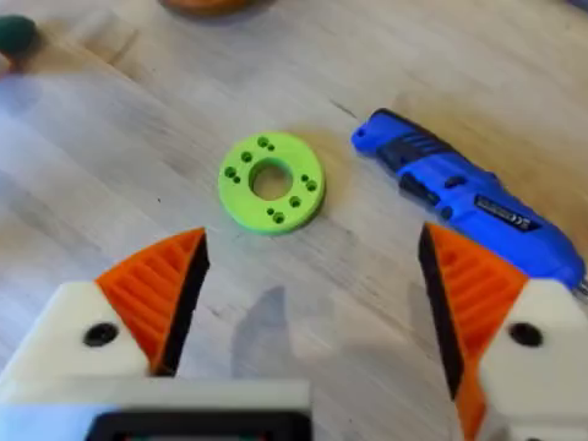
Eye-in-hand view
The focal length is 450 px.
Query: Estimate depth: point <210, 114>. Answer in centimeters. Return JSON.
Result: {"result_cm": 41.5}
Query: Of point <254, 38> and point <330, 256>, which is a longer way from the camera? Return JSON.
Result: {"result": "point <254, 38>"}
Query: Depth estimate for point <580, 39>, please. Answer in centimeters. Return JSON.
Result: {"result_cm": 41.7}
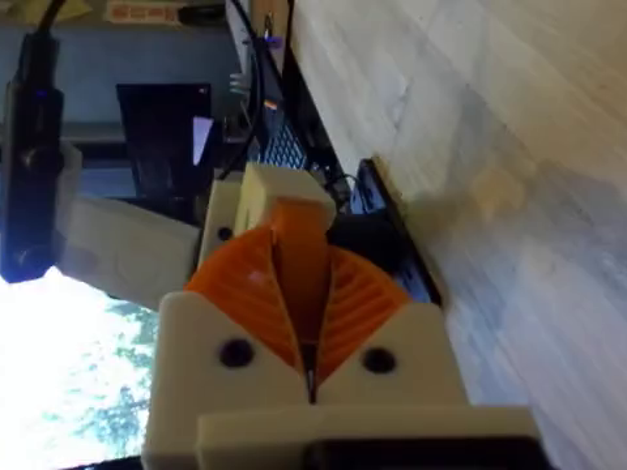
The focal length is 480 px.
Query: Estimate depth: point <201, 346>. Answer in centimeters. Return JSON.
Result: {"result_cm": 14.3}
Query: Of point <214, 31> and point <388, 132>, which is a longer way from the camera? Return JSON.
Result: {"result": "point <214, 31>"}
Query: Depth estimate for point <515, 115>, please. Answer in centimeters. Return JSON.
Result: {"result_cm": 29.3}
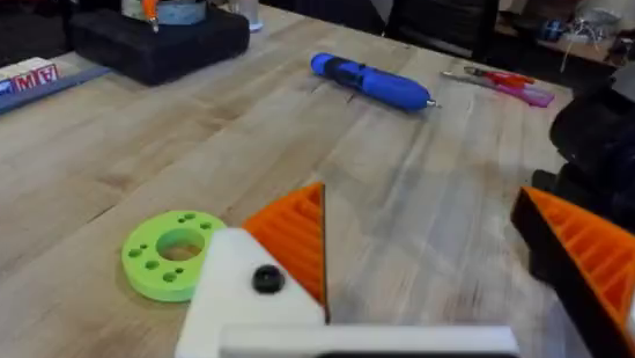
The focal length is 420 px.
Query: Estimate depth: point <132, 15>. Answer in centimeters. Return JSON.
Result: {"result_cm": 64.2}
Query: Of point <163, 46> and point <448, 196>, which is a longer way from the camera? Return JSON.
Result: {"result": "point <163, 46>"}
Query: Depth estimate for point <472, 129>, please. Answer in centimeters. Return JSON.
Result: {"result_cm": 63.8}
